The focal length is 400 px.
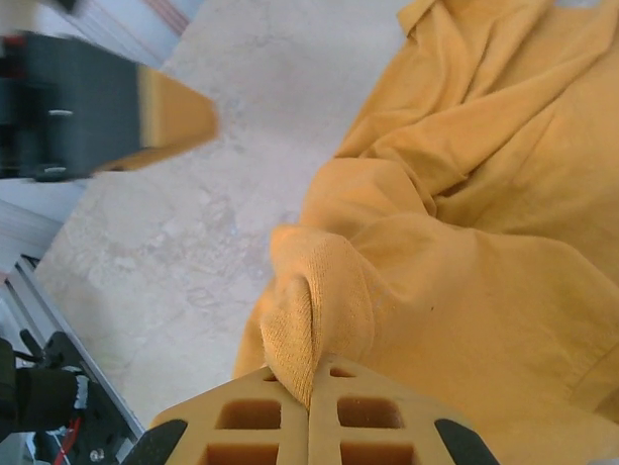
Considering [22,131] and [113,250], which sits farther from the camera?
[113,250]

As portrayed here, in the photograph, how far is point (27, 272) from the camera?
2.033ft

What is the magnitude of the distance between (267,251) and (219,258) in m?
0.061

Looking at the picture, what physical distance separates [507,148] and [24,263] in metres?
0.706

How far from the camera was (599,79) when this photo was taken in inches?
10.98

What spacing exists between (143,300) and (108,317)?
0.200 ft

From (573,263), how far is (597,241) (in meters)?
0.031

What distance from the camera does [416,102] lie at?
33.2 cm

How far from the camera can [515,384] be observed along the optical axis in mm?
217

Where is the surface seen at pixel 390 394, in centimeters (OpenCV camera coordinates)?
(1.5, 2.9, 7.2)

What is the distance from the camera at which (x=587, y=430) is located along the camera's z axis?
0.677ft

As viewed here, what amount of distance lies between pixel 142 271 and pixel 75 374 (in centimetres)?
13.2

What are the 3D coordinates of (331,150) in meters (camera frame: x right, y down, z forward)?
(0.022, -0.082, 0.397)

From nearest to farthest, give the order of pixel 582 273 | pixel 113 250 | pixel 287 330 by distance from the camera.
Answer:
pixel 287 330 → pixel 582 273 → pixel 113 250

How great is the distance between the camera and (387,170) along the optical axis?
25.9 cm

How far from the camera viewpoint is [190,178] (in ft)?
1.626

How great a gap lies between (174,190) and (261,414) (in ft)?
1.535

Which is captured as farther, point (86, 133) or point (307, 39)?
point (307, 39)

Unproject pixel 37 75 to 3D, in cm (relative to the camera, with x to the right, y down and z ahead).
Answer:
(-11.8, -6.8, 17.0)

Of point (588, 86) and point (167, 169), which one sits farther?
point (167, 169)

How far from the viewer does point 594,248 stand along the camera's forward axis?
0.247m

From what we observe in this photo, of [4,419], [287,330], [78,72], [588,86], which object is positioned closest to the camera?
[287,330]

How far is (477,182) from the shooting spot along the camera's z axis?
0.960 feet
